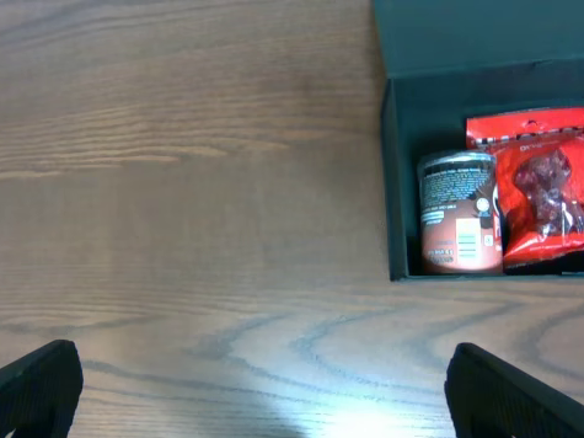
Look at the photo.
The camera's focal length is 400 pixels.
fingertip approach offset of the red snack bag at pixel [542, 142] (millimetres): 282
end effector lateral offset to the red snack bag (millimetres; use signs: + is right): 255
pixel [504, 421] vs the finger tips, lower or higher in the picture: lower
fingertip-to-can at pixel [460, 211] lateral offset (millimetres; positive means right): 168
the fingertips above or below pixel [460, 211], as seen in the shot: below
